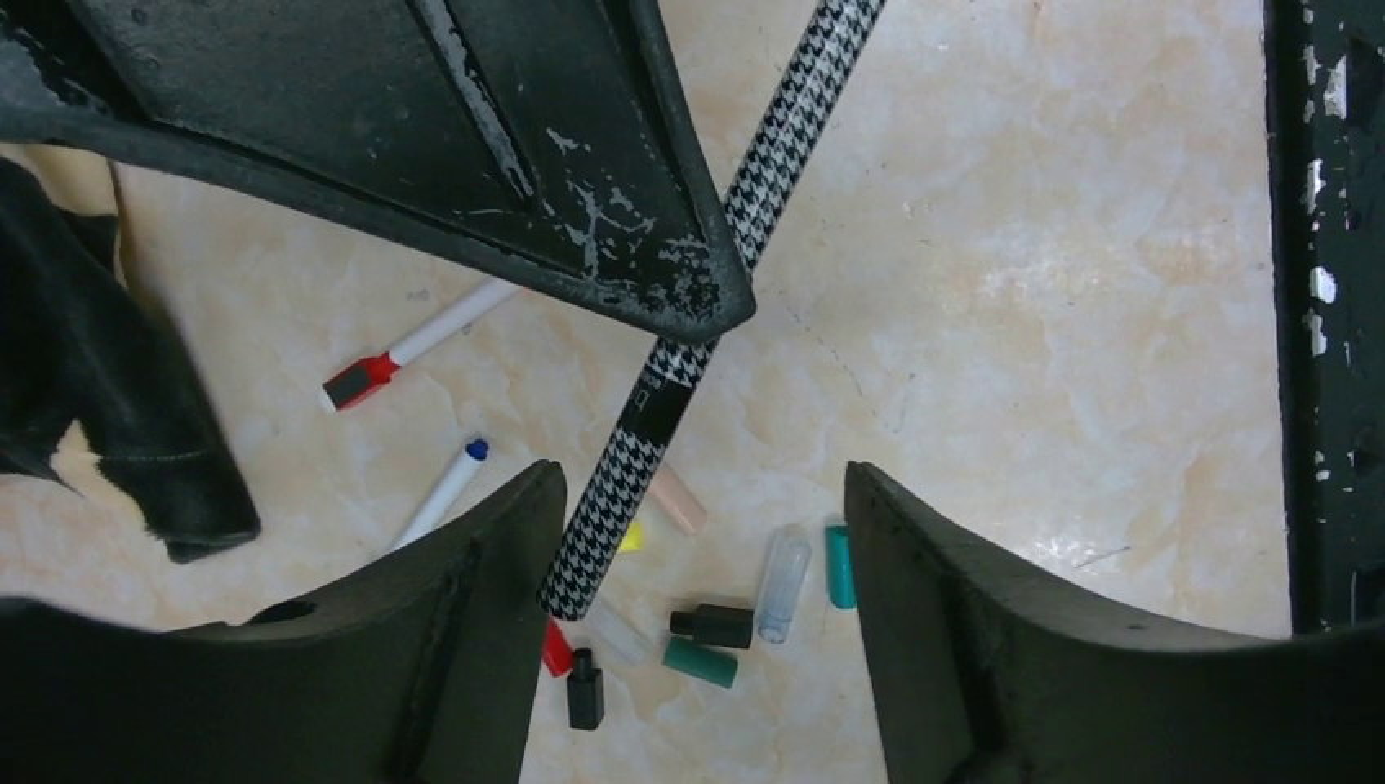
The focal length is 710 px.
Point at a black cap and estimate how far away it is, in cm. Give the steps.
Pixel: (711, 624)
Edges: (670, 620), (751, 629)
Size in the image = √((751 - 670)² + (629 - 620)²) = 81 px
Physical size ≈ 3.4 cm
Depth = focal length · physical size / size in the image = 710 · 3.4 / 81 = 29.8 cm
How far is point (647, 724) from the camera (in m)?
0.307
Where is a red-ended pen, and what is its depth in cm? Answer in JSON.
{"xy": [409, 343], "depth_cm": 29.0}
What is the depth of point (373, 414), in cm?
30.7
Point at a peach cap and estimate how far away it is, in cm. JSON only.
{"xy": [680, 498], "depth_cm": 27.8}
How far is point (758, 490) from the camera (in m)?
0.279
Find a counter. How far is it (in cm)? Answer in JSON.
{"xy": [1047, 294], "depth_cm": 24.5}
